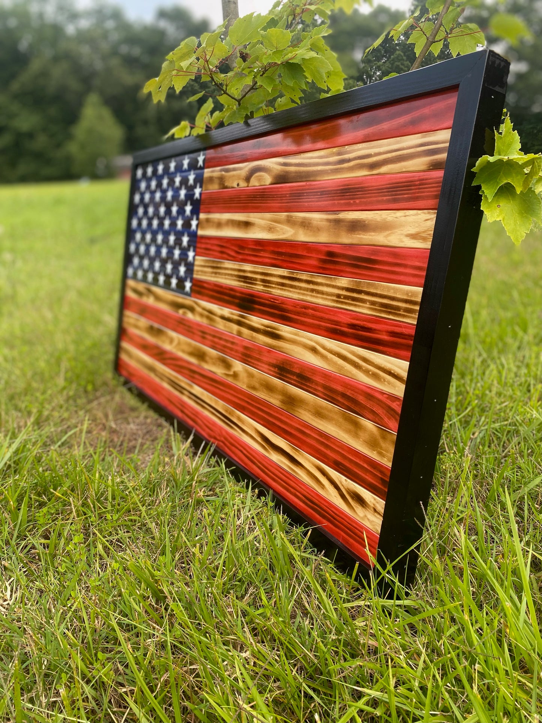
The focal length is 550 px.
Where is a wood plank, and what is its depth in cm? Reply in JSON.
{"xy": [285, 335], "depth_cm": 84.9}
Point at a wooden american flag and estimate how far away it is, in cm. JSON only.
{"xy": [291, 298], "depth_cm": 83.9}
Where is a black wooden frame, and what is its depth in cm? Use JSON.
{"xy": [436, 285], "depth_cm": 64.3}
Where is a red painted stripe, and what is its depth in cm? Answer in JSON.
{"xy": [280, 365], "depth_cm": 85.8}
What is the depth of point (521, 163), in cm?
60.9
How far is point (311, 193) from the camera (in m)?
0.80
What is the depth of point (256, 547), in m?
0.77
